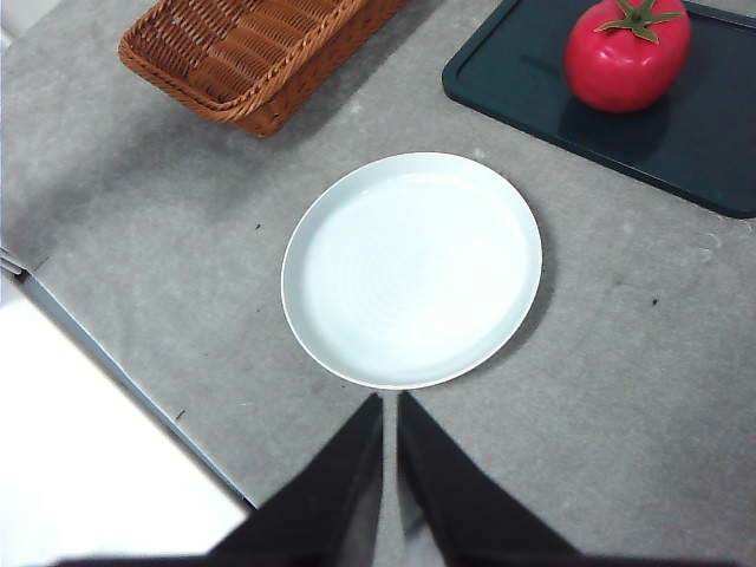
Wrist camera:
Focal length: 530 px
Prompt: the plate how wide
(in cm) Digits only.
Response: 18.5

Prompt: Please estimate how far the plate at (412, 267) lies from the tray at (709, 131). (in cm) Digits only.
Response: 22.7

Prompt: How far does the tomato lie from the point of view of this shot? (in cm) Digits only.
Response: 34.6

